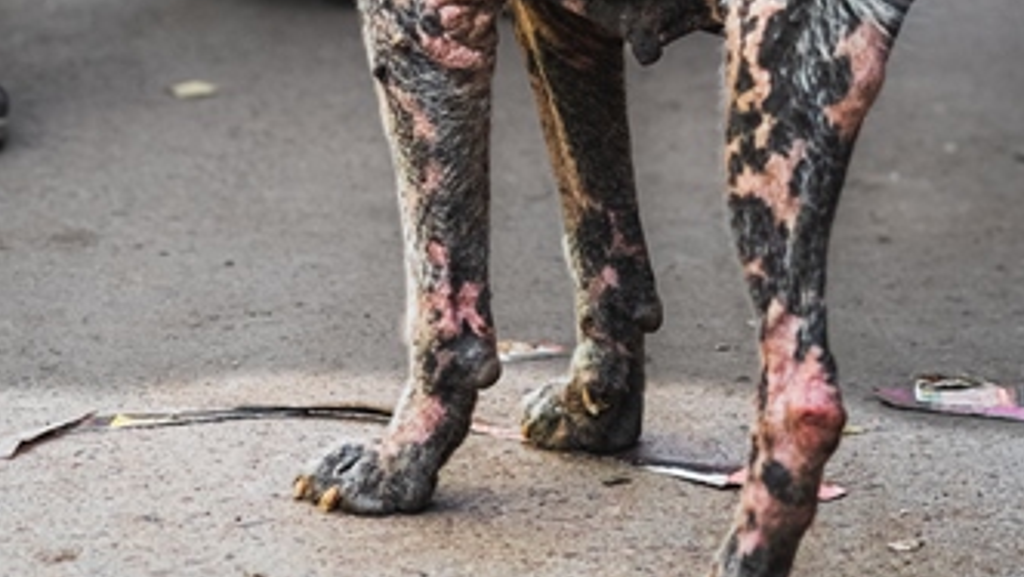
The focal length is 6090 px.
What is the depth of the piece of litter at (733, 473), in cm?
559.8
